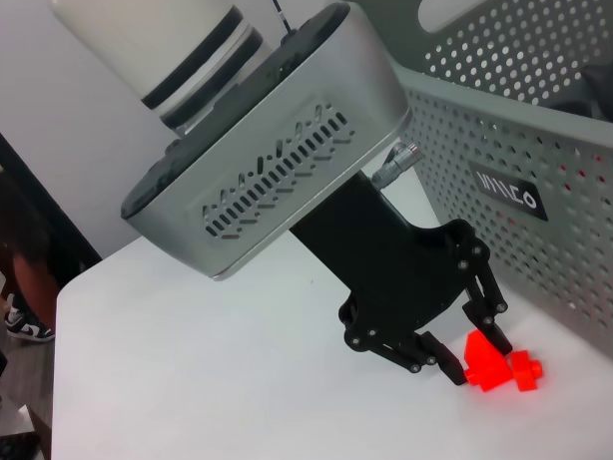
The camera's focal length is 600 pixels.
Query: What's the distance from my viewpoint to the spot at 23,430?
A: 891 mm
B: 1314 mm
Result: A
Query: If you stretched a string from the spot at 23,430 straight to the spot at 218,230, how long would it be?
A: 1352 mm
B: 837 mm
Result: B
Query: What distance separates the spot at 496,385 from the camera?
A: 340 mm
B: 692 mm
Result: A
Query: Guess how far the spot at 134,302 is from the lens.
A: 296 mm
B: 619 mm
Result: B
